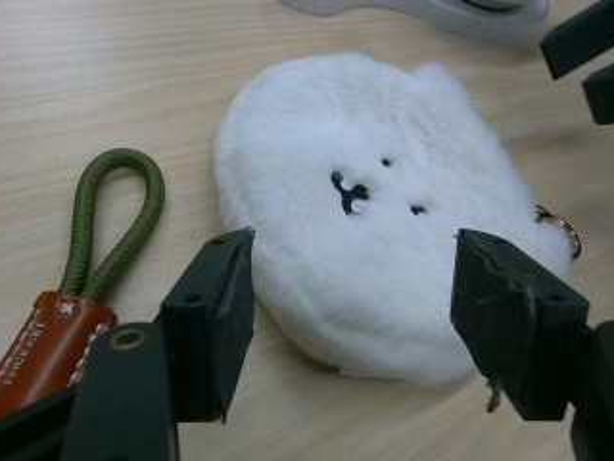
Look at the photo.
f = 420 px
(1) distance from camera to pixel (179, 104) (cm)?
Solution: 19.5
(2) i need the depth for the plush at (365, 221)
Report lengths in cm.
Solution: 15.5
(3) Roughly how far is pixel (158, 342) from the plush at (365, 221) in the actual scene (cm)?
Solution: 10.2
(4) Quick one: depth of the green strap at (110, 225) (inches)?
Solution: 6.1
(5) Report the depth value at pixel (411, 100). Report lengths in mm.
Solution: 189
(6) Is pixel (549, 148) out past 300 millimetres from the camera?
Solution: nope
